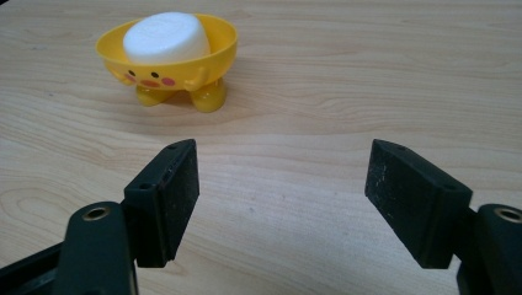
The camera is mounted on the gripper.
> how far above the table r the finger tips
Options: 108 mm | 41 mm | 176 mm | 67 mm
67 mm
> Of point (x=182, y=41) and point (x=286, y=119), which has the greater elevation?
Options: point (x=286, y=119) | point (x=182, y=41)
point (x=182, y=41)
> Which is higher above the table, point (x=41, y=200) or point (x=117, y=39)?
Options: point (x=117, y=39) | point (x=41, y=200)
point (x=117, y=39)
